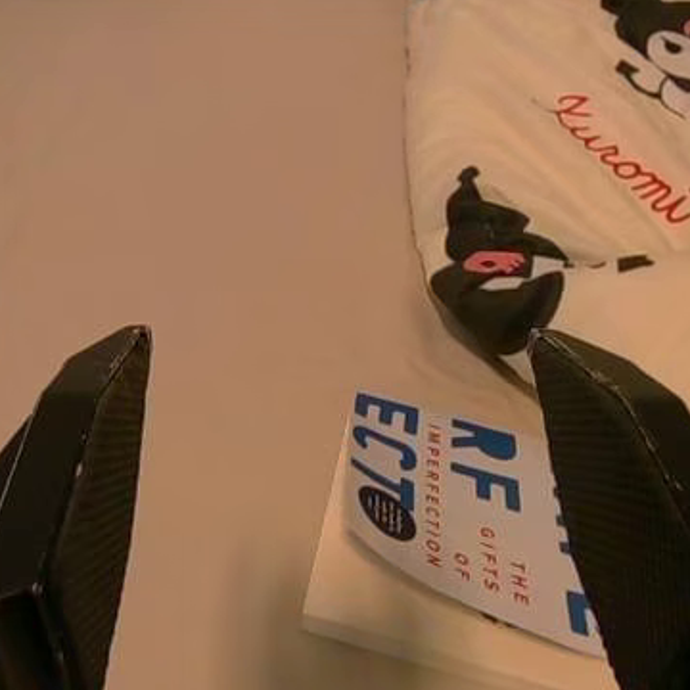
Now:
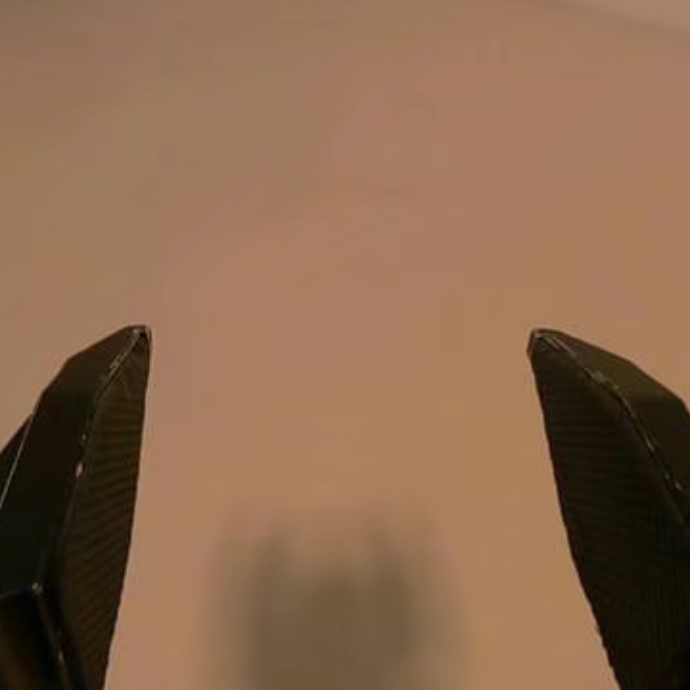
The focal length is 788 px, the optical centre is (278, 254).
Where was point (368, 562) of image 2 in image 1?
hidden
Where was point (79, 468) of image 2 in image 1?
on the gripper
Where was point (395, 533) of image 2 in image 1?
hidden
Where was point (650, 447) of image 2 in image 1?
on the gripper
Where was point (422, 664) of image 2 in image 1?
hidden
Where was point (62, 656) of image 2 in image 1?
on the gripper
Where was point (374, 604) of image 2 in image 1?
hidden
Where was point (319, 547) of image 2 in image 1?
out of view
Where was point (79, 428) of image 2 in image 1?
on the gripper
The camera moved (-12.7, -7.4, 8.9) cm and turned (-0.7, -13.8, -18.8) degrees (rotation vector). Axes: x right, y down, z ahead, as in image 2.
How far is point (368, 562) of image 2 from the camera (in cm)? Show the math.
Same point in image 1: hidden, so can't triangulate
Depth: about 40.1 cm
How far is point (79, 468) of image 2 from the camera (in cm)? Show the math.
Same point in image 1: it moves with the camera, so can't triangulate
Depth: about 8.0 cm
